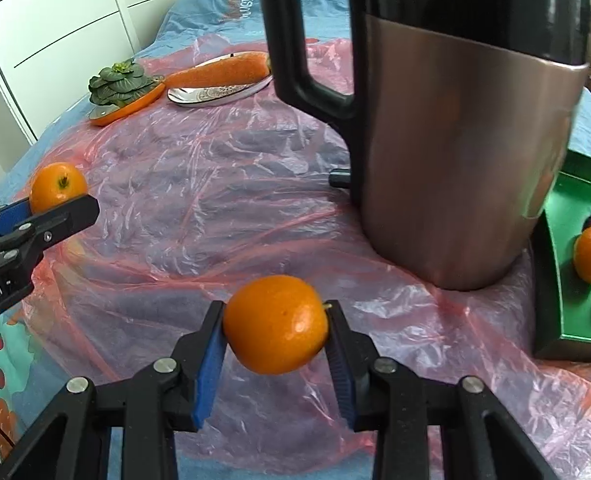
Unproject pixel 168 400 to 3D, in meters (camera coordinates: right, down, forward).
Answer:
(-0.033, 0.043, 0.066)

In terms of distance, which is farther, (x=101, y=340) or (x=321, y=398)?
(x=101, y=340)

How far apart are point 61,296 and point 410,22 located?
32.3 cm

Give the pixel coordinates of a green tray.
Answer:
[550,292]

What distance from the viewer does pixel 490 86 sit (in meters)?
0.09

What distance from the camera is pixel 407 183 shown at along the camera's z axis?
0.16 m

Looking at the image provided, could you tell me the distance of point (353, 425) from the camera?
68 mm

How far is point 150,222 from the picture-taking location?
25.4 centimetres

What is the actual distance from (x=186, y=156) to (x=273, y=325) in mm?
273

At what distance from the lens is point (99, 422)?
58mm

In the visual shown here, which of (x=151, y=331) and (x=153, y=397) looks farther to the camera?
(x=151, y=331)

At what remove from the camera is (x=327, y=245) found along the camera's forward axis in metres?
0.21

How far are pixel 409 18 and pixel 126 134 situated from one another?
1.372 feet

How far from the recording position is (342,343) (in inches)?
3.66

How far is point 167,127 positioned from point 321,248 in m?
0.29

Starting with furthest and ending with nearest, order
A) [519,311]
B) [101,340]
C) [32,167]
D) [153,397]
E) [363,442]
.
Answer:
1. [32,167]
2. [101,340]
3. [519,311]
4. [363,442]
5. [153,397]

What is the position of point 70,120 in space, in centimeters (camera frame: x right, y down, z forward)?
(-51.0, -27.1, 50.6)

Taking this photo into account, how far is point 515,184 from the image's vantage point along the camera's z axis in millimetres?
119
